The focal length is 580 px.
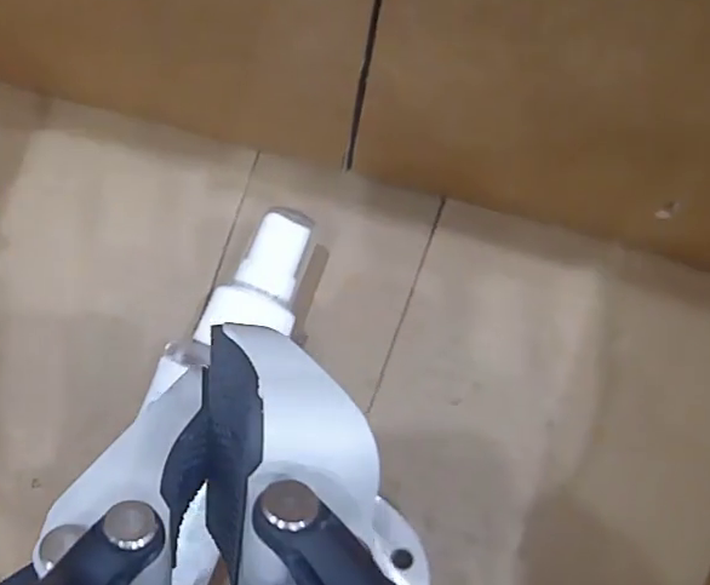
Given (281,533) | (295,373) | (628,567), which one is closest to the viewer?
(281,533)

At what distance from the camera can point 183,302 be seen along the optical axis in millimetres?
193

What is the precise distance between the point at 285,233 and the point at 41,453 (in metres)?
0.11

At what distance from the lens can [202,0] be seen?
13.1cm

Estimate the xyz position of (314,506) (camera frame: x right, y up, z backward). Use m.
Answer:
(-0.006, -0.031, -0.082)

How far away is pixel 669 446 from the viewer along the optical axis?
0.20 meters

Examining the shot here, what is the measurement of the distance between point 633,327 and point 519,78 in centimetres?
10.1

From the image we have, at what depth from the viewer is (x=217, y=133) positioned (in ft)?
0.65

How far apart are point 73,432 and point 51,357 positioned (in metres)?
0.03

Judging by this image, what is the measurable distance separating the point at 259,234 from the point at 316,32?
61 mm

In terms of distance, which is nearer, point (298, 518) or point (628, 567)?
point (298, 518)

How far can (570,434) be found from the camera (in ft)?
0.64

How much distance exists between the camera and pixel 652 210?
0.588 ft

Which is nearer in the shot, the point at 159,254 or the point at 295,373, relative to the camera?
the point at 295,373

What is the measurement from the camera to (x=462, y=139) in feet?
0.55

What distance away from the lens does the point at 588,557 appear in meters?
0.19

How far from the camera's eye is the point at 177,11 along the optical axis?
13.7cm

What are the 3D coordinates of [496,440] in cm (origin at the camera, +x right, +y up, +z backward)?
(4.4, -4.7, -19.3)

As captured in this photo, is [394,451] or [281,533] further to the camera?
[394,451]

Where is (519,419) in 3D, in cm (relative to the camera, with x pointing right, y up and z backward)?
(5.1, -4.1, -19.4)

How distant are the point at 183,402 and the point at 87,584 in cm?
4.5

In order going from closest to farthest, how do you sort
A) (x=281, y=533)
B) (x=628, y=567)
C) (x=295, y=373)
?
(x=281, y=533), (x=295, y=373), (x=628, y=567)

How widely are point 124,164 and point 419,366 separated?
0.404 feet
